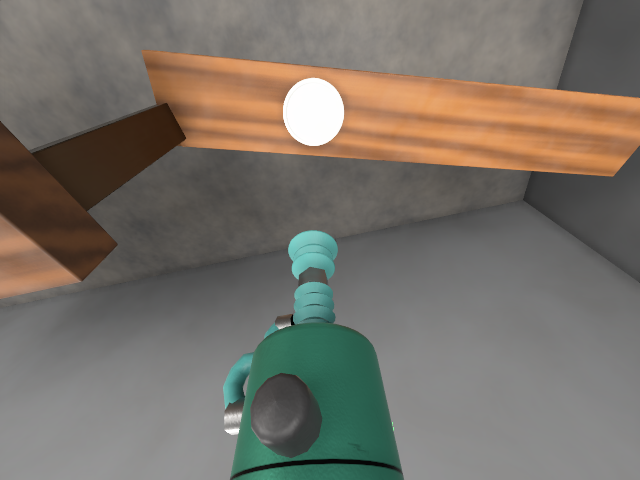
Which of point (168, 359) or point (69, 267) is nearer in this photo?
point (69, 267)

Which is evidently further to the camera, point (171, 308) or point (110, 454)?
point (171, 308)

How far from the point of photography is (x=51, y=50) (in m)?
0.729

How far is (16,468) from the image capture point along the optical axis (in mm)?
710

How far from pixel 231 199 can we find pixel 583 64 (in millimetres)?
1249

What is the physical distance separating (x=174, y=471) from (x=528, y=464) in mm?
797

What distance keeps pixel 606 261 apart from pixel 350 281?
81.1 centimetres

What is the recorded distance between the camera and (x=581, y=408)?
1.748 ft

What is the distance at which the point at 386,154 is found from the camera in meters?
0.476

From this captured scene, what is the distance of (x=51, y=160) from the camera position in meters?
0.225

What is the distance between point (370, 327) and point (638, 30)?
101.3cm

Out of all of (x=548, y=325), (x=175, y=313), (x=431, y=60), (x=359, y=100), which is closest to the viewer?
(x=359, y=100)

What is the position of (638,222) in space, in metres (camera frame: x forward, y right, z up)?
(0.678, 0.874, 0.048)

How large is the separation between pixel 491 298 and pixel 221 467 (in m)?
0.876

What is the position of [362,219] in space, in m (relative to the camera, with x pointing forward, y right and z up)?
(1.130, 0.194, 0.094)

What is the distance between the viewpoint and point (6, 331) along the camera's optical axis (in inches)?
48.46

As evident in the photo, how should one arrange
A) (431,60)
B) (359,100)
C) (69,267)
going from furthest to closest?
(431,60) > (359,100) > (69,267)

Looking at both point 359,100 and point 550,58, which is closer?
point 359,100

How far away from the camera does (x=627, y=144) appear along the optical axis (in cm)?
47.9

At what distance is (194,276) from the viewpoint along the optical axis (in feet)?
4.002

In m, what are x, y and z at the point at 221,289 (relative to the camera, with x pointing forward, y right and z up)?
(1.099, -0.438, -0.220)

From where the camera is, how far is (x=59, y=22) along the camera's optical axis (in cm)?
69.3

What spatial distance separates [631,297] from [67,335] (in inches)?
80.53
